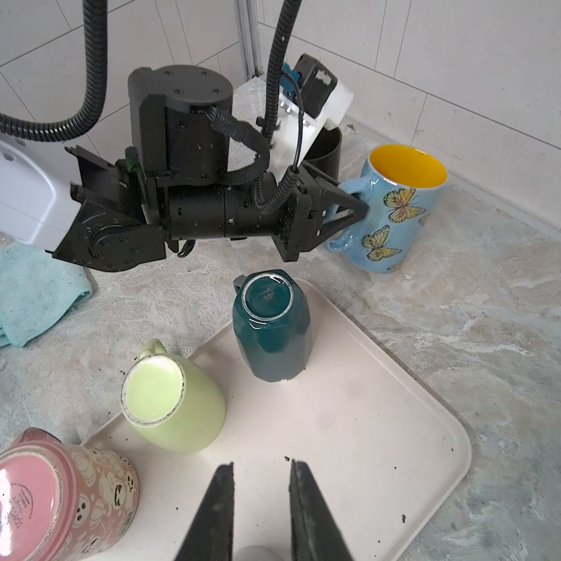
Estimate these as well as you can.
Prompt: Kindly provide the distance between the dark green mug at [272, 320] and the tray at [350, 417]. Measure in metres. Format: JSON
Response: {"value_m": 0.144}

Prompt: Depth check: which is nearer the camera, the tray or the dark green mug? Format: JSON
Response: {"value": "dark green mug"}

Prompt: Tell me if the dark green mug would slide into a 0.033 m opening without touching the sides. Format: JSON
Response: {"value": false}

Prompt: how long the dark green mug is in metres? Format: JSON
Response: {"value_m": 0.117}

